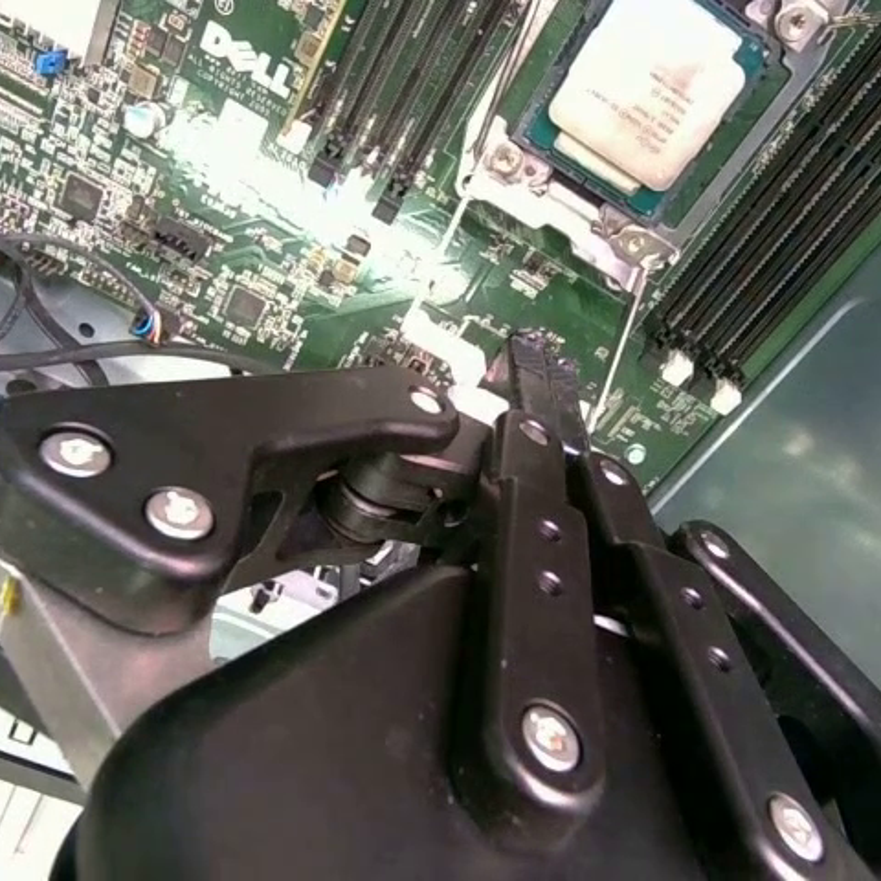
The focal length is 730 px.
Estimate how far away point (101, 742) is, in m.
0.063
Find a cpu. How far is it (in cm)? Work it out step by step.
Position in the image: (652, 90)
Opposite edges: (582, 45), (711, 137)
Size in pixels = √((711 - 582)² + (137 - 45)²) = 158 px
True size ≈ 4.4 cm
Distance from the camera = focal length × true size / size in pixels = 730 × 4.4 / 158 = 20.3 cm
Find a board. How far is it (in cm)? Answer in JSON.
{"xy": [235, 200], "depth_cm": 22.5}
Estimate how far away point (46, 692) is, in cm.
6.8
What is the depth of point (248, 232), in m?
0.231
